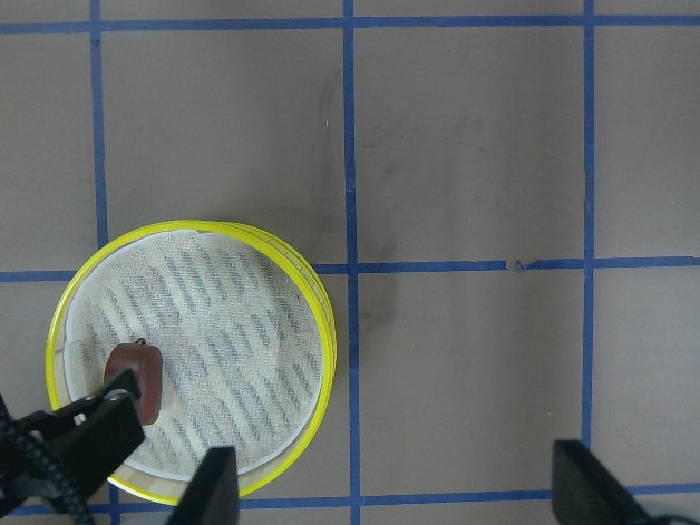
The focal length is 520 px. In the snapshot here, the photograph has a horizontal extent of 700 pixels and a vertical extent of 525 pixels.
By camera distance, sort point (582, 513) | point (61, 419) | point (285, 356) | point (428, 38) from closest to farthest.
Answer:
point (582, 513) < point (61, 419) < point (285, 356) < point (428, 38)

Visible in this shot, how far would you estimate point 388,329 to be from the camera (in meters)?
0.521

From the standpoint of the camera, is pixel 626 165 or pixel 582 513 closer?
pixel 582 513

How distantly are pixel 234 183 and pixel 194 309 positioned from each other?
0.140 meters

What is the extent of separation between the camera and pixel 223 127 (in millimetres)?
505

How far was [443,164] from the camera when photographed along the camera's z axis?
0.510 m

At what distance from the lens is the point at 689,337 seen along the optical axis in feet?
1.720

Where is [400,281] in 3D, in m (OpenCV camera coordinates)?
(0.051, 0.019, 0.518)

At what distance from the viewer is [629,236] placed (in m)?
0.517

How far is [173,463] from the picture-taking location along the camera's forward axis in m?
0.439

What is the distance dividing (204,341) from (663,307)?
0.452m

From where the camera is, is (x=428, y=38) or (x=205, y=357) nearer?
(x=205, y=357)

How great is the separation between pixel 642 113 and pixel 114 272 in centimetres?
51.6

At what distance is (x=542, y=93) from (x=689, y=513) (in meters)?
0.467

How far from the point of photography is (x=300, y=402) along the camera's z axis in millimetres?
436

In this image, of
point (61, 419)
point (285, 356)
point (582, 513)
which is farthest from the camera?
point (285, 356)

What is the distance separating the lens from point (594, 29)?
0.504m

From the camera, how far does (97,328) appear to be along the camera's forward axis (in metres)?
0.429

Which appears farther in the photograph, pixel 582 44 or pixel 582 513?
pixel 582 44

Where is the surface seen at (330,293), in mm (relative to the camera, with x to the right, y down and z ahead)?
(-20, 31, 517)

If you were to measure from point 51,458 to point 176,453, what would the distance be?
232mm

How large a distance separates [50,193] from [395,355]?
376 mm

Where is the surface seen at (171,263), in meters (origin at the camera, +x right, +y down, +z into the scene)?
(-0.148, 0.001, 0.428)
